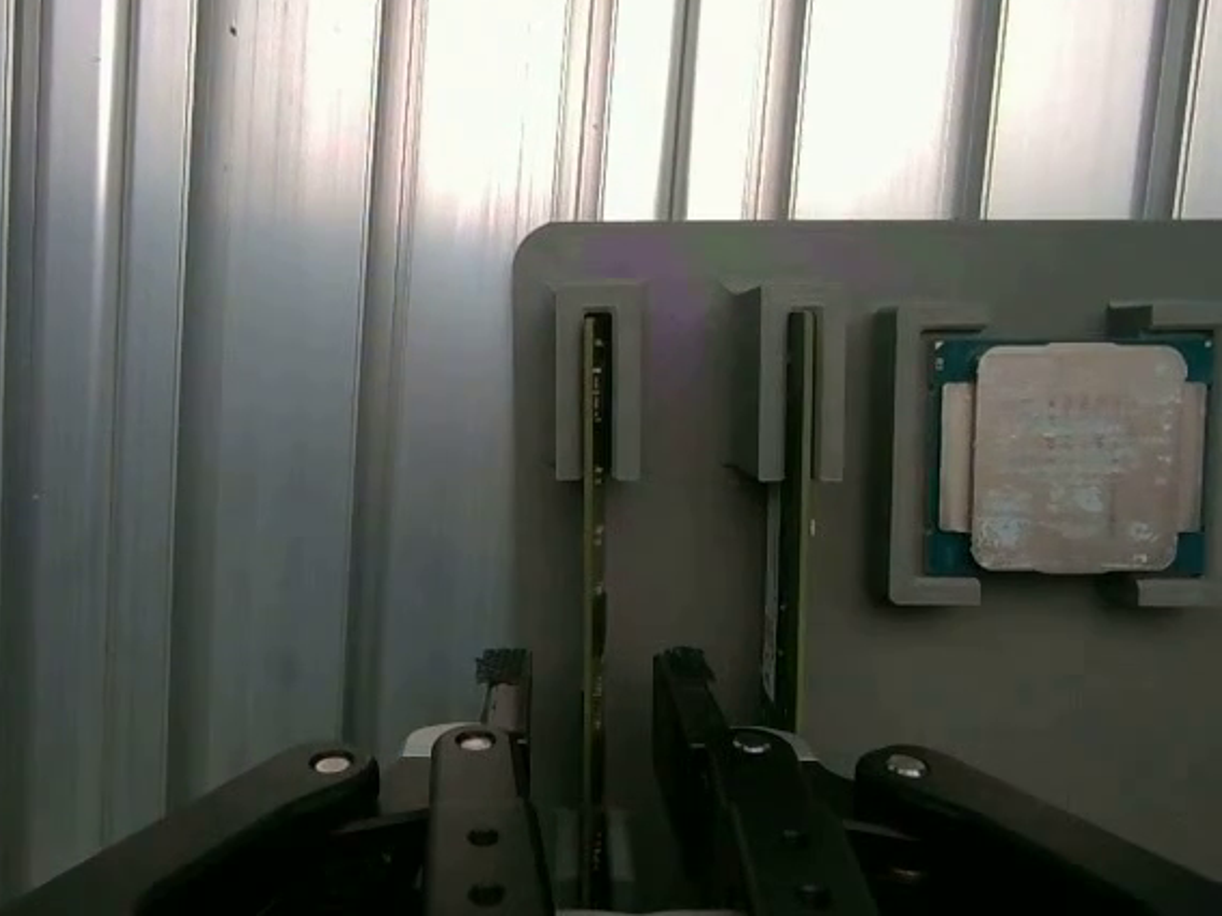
1. Planning a pinch grasp on the processor chip: how wide is it, in cm?
4.4 cm
2. What is the Euclidean distance between the ram seen at (x=593, y=526) and the grey holder seen at (x=768, y=389), in cm?
4.0 cm
3. Camera distance of the ram, in cm?
15.7 cm
